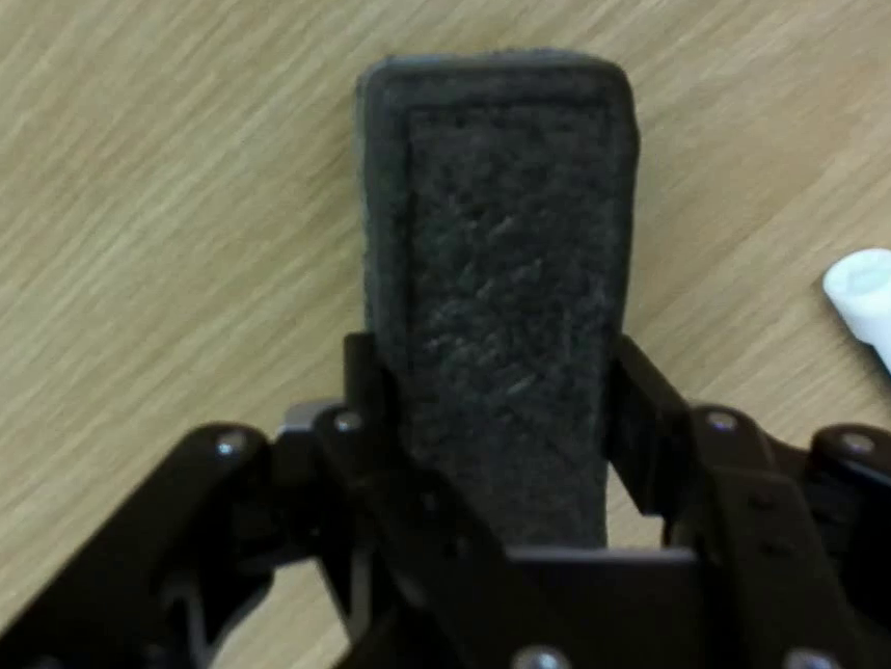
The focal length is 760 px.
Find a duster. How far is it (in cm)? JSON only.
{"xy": [506, 223], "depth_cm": 14.0}
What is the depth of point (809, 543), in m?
0.089
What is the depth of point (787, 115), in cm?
18.4
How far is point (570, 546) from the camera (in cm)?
16.0
